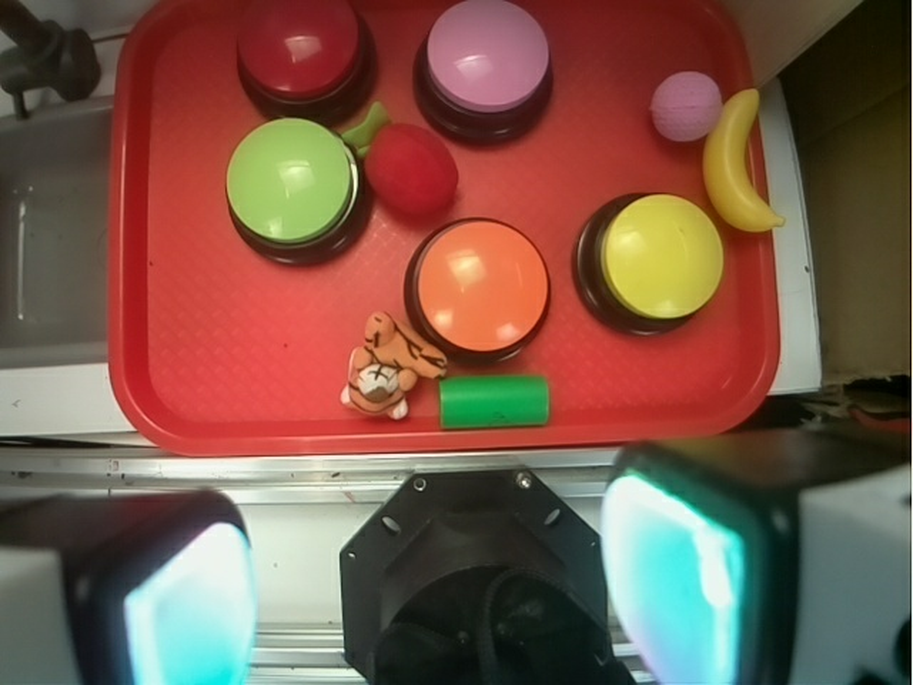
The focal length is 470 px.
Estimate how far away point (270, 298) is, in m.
0.291
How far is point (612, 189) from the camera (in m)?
0.298
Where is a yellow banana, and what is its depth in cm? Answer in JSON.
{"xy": [736, 160], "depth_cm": 27.3}
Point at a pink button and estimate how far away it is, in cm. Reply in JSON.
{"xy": [488, 59], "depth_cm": 26.5}
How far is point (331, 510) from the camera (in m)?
0.294
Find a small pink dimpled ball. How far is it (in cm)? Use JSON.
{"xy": [686, 106], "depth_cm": 27.0}
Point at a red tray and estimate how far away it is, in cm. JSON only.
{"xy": [184, 371], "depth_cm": 28.9}
